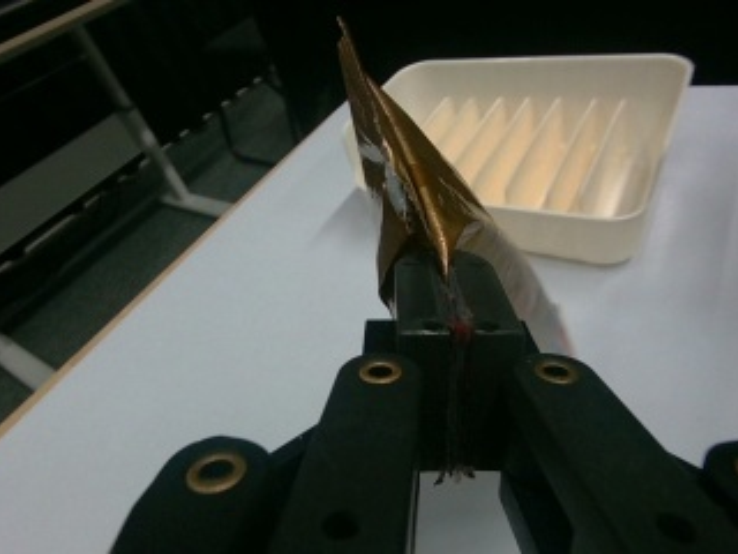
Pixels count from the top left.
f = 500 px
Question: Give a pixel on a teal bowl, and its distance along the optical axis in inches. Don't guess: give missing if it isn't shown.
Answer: missing

